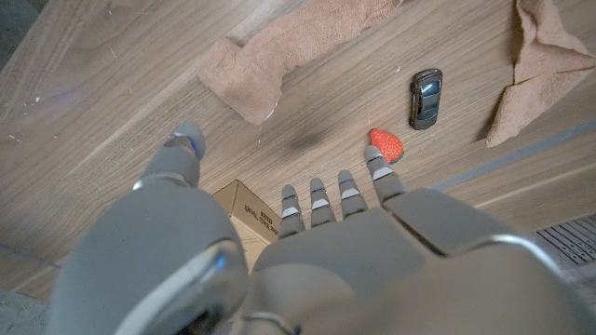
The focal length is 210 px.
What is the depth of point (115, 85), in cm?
24.6
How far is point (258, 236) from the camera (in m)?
0.32
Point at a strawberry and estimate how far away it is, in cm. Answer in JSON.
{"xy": [386, 140], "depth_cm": 27.8}
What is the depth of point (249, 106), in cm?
21.6
